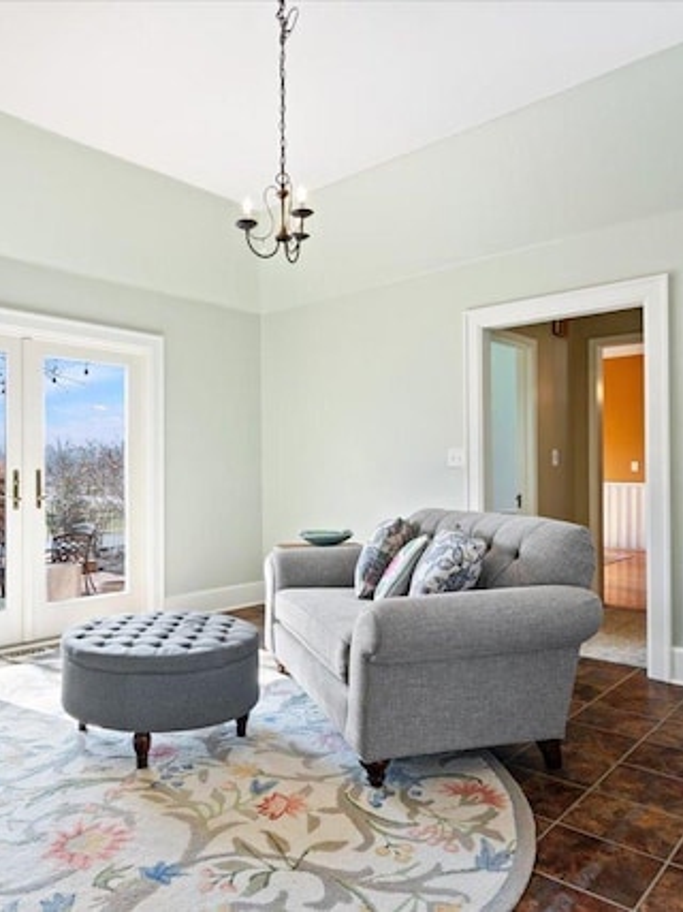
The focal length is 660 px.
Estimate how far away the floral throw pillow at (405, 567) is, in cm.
291.4
